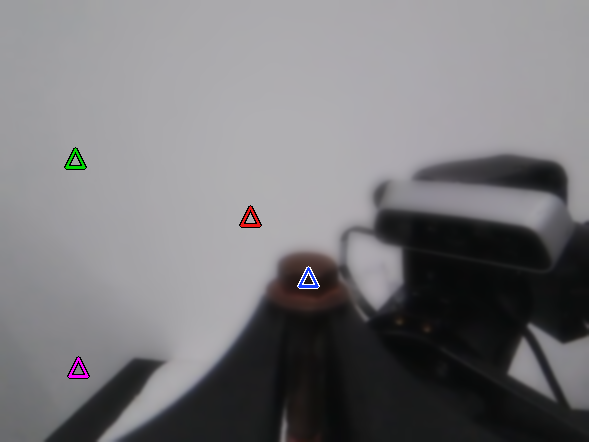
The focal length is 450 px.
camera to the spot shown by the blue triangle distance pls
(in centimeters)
9.8 centimeters, roughly.

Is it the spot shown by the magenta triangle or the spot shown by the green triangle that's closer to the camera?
That would be the spot shown by the green triangle.

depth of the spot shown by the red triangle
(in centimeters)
Roughly 63.6 centimeters from the viewpoint.

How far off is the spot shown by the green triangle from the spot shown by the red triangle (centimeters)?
~27.6 centimeters

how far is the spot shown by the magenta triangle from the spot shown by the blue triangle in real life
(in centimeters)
Roughly 87.2 centimeters.

